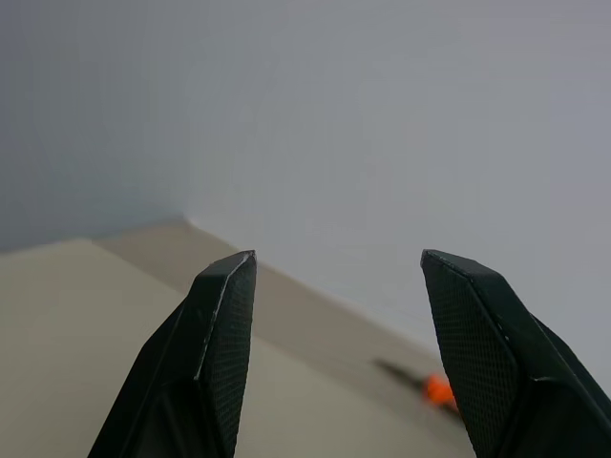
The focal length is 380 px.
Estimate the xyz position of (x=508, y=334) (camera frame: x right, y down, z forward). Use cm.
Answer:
(3.4, 1.7, 6.2)

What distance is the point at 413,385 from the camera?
1.527 feet

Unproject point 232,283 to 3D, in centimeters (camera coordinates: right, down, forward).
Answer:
(-1.5, 1.1, 7.9)

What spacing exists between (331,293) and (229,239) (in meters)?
0.19

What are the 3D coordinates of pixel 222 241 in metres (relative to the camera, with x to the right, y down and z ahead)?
(-0.137, 0.018, 0.631)

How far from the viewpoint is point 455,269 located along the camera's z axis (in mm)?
81

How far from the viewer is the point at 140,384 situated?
0.197 ft

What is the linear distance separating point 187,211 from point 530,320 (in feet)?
2.04

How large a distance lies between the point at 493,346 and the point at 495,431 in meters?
0.01

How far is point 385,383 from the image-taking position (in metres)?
0.45

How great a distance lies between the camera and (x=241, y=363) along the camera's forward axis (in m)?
0.08

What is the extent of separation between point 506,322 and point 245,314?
54mm

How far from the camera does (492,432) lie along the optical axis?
0.215 feet

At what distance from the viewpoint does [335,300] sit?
598 mm

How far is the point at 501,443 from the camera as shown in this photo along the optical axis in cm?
6.3

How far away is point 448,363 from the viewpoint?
86 mm

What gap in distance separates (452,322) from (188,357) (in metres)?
0.06
